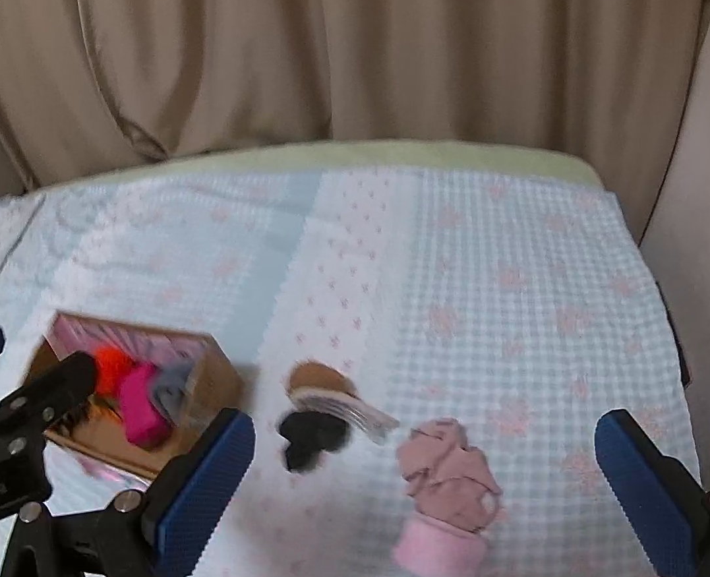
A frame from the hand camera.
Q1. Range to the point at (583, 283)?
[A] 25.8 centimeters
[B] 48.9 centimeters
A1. B

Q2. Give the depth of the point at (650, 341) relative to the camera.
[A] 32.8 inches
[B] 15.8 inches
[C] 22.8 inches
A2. B

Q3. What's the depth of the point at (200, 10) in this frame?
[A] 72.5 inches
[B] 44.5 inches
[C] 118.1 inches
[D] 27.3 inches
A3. D

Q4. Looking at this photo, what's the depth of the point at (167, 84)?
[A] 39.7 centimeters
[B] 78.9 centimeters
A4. B

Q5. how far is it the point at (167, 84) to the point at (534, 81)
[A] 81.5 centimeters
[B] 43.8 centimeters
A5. A

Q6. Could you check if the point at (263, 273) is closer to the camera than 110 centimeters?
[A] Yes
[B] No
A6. A

